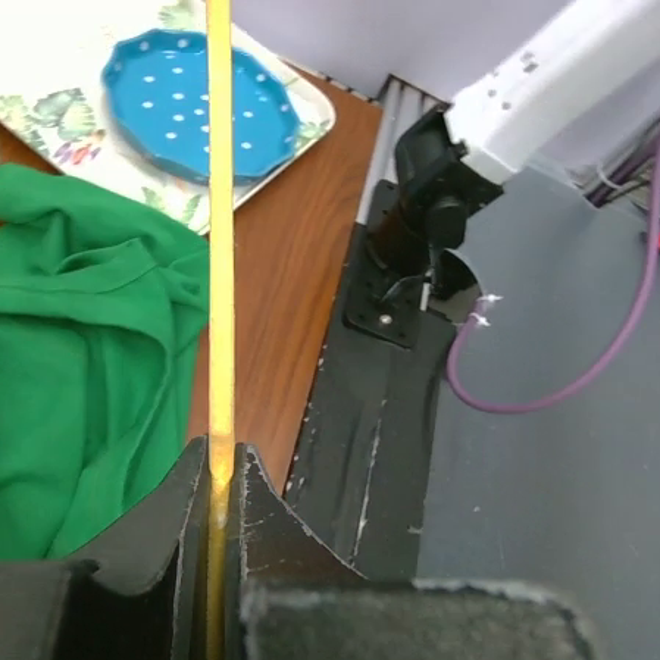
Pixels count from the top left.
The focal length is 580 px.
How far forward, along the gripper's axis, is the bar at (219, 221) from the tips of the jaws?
1 in
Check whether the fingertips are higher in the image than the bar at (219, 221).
no
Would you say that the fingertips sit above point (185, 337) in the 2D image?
no
